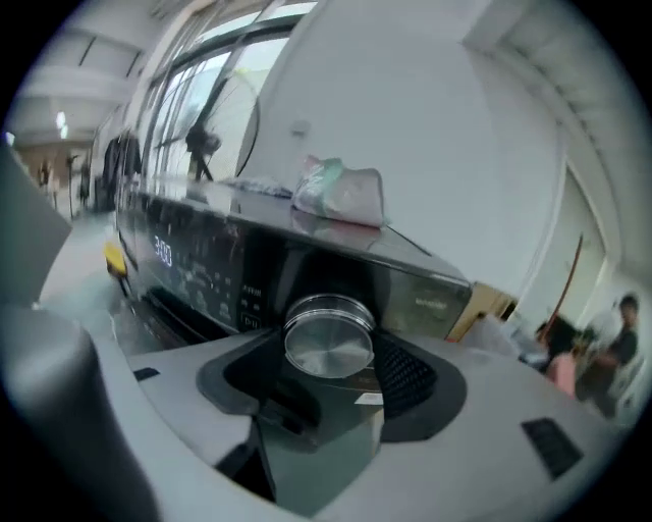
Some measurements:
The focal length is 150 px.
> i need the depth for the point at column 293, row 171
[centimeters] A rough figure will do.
92 centimeters
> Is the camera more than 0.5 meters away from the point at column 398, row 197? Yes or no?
yes
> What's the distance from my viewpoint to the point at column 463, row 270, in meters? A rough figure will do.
0.91 meters
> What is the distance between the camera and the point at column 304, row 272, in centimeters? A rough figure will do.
9 centimeters
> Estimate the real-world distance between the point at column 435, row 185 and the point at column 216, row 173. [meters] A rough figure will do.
1.45 meters
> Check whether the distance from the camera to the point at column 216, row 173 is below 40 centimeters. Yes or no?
no
